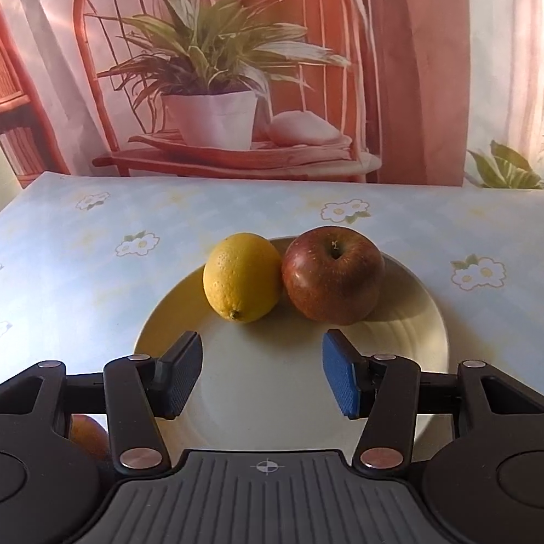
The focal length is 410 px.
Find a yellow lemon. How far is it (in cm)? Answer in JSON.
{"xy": [242, 286], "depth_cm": 26.7}
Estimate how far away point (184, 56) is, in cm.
49.7
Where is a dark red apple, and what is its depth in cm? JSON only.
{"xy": [331, 269], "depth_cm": 25.0}
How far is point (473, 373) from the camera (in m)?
0.083
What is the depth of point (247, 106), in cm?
51.9
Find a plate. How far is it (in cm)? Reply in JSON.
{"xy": [261, 392], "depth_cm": 25.1}
